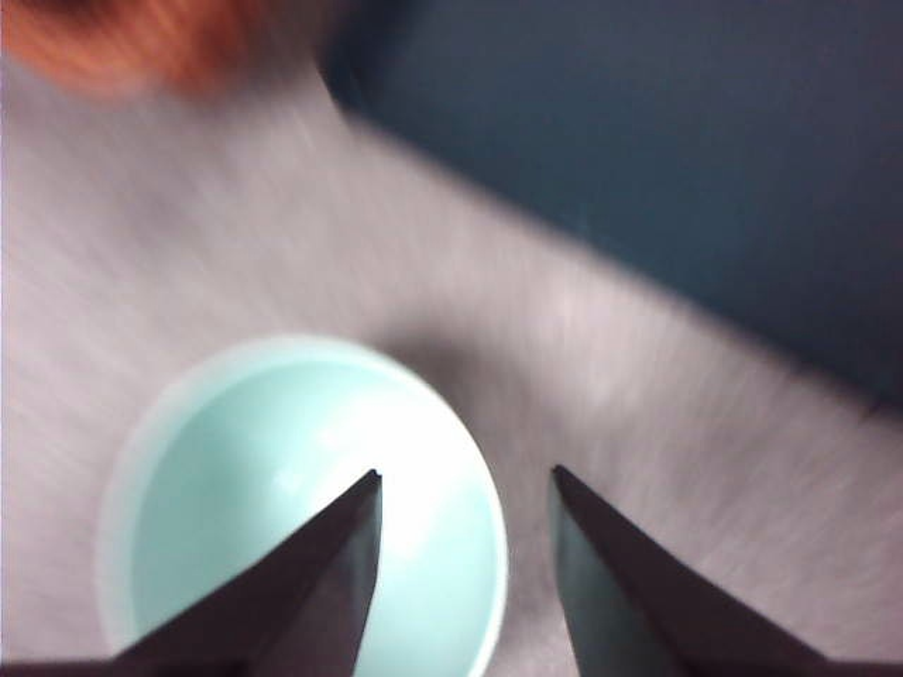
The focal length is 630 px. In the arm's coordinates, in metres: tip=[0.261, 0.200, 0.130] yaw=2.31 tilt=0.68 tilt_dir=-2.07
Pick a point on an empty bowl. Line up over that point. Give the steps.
Empty bowl: at (297, 492)
Where the gripper would land: (541, 500)
Gap right in the picture ≈ -0.090 m
Gap up in the picture ≈ 0.002 m
Picture right, in the arm's axes = (cos(yaw), sin(yaw)) = (cos(2.31), sin(2.31)) = (-0.674, 0.739)
Picture up, in the arm's axes = (-sin(yaw), cos(yaw)) = (-0.739, -0.674)
Move = gap right × picture right + gap up × picture up = -0.090 × (-0.674, 0.739) + 0.002 × (-0.739, -0.674) = (0.059, -0.068) m
Target = tip + move = (0.261, 0.200) + (0.059, -0.068) = (0.320, 0.132) m
Distance to move = √(0.059² + (-0.068)²) = 0.090 m
Lined up before the move (within 0.02 m)? 0.090 ≥ 0.02, so no
